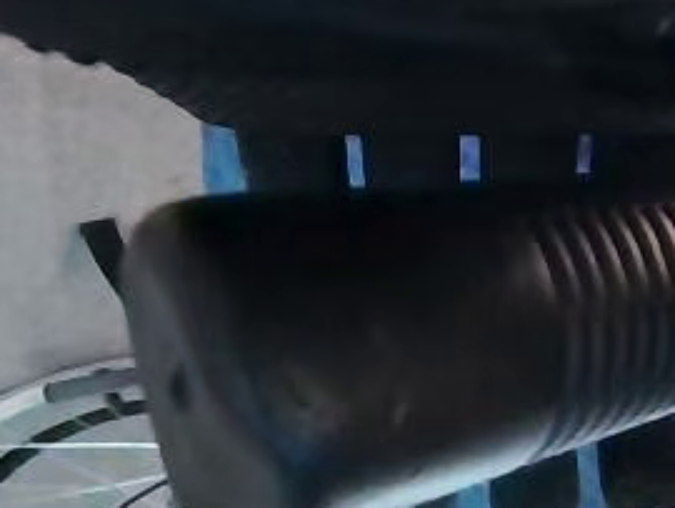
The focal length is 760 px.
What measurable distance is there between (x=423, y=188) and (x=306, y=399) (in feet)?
0.094

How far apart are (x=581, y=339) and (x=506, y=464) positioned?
0.050 ft

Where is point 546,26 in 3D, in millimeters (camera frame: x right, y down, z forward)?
(17, -18, 63)

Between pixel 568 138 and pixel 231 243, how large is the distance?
0.037 metres

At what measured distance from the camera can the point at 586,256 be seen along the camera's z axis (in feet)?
0.248

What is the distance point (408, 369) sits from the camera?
0.223 feet

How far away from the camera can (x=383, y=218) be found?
0.077m

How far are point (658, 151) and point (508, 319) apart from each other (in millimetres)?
31

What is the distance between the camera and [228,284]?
68mm

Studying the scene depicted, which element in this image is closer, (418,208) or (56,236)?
(418,208)

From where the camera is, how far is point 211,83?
0.231 ft

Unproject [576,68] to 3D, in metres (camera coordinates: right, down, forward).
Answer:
(0.022, -0.017, 0.070)

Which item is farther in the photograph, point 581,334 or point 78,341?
point 78,341

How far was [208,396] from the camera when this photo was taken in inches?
2.54

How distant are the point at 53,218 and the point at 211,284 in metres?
0.797

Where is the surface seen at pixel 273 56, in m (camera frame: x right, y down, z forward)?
(-0.005, -0.016, 0.067)

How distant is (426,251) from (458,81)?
0.051ft

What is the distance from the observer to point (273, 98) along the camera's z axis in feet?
0.242

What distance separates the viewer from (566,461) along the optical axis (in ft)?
0.406

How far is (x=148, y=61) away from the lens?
6.6 centimetres
